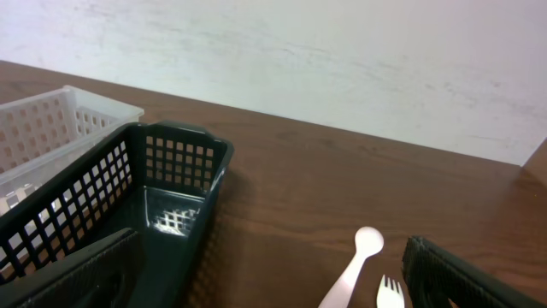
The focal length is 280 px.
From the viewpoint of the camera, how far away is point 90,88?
1.907 feet

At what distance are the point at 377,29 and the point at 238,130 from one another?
0.322 metres

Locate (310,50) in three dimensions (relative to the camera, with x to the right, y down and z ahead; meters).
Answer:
(0.078, -0.202, 0.545)

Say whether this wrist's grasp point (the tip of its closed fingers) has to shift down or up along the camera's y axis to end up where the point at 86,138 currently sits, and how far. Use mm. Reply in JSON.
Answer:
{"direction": "up", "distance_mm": 49}

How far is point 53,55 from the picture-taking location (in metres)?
0.599

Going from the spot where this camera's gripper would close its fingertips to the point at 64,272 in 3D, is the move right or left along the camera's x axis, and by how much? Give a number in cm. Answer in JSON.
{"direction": "left", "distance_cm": 4.8}

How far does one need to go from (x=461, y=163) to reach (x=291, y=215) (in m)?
0.437

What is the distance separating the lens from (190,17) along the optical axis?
0.531 metres

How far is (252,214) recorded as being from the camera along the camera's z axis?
1.152 feet

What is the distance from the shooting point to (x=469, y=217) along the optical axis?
16.62 inches

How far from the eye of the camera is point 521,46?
1.672ft

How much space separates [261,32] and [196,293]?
460 millimetres

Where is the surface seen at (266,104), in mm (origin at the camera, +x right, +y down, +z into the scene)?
(-10, -106, 615)

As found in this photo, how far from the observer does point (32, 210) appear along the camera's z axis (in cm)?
19.8

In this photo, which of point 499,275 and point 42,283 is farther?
point 499,275

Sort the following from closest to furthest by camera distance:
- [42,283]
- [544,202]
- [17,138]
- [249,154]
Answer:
[42,283]
[17,138]
[249,154]
[544,202]

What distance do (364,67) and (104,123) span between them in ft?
1.532

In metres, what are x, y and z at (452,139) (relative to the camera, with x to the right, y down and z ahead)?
(0.407, -0.031, 0.616)

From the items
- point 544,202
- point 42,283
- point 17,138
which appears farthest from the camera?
point 544,202

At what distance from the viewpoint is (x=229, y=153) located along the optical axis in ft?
0.999

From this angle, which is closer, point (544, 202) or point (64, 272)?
point (64, 272)

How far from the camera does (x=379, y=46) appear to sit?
1.741 feet

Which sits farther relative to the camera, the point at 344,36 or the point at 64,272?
the point at 344,36

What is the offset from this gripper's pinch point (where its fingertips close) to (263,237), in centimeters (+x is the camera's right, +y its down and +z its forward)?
(-0.8, 6.3, 22.6)

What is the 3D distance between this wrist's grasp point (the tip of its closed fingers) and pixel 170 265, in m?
0.213

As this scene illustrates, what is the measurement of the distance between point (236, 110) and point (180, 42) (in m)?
0.177

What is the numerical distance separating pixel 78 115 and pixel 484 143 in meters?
0.768
